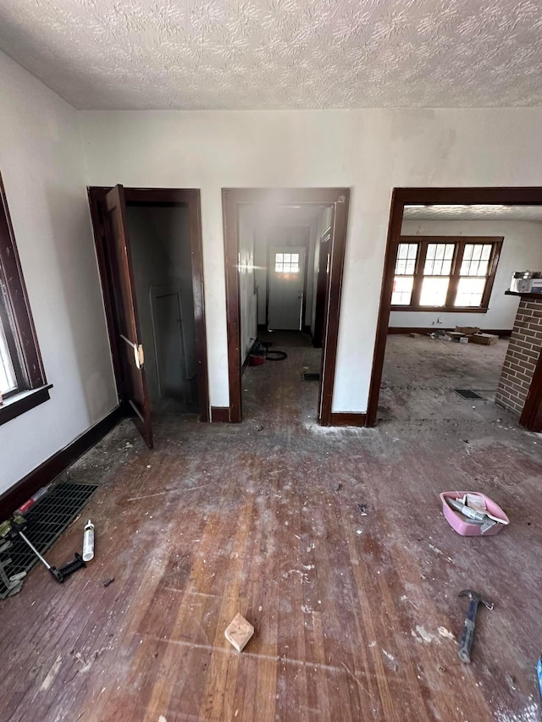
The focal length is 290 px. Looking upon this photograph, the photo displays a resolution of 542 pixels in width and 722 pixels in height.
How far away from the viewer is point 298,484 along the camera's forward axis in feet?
6.82

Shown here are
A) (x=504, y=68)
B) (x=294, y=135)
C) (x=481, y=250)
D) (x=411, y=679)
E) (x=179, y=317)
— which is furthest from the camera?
(x=481, y=250)

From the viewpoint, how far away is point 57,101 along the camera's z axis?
2033 millimetres

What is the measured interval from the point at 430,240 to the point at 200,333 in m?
6.47

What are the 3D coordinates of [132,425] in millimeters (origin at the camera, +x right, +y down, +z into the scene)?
(-1319, 613, 2799)

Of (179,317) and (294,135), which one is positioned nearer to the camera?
(294,135)

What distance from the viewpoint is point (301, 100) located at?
204 cm

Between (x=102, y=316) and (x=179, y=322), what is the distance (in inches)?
39.3

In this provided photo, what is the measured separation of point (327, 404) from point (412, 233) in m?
5.85

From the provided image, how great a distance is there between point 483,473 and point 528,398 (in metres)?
1.18

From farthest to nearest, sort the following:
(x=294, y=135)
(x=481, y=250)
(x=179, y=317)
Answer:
(x=481, y=250) → (x=179, y=317) → (x=294, y=135)

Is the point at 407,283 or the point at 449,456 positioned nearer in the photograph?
the point at 449,456

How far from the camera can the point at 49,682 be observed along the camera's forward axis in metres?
1.07

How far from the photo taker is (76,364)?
7.54 ft

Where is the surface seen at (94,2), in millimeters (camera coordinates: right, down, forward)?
(-773, -1567, 1285)

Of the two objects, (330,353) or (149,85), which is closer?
(149,85)

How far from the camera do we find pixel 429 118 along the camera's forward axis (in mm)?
2141

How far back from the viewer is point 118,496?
194 centimetres

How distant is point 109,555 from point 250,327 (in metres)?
4.08

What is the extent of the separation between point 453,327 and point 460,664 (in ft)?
24.0

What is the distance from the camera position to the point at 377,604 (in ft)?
4.38

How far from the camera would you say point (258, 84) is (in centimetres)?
186

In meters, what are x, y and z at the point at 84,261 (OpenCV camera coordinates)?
(-1.50, -0.80, 2.36)
